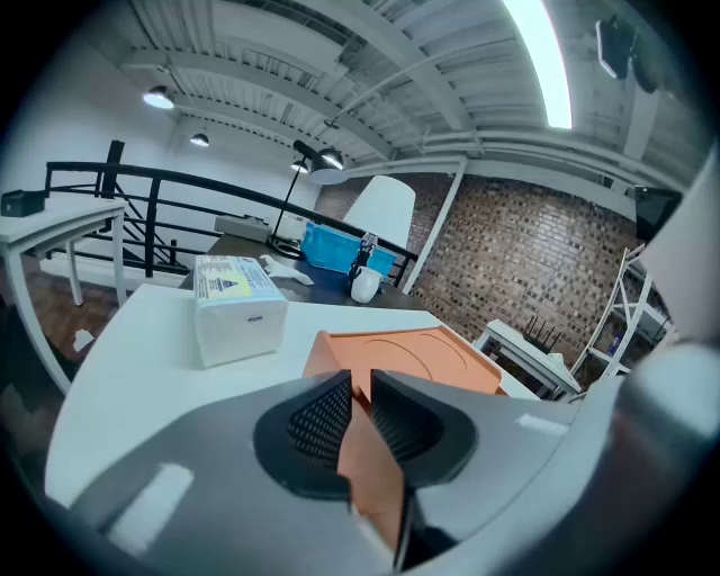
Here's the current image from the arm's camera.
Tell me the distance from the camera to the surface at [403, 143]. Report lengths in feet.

8.3 ft

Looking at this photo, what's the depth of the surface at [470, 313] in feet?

5.5 ft

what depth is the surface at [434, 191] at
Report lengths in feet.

7.3 ft

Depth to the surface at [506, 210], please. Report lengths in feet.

4.8 ft

